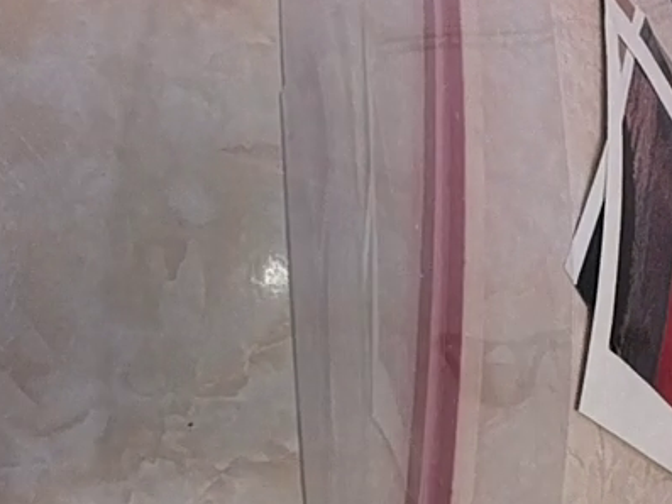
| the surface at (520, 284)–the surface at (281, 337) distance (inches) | 6.1 |
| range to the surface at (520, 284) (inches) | 12.1 |
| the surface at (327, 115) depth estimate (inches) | 9.4 |
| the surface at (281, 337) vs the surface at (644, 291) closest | surface at (281, 337) |
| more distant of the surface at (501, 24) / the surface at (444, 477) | surface at (501, 24) |
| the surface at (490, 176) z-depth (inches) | 12.0 |
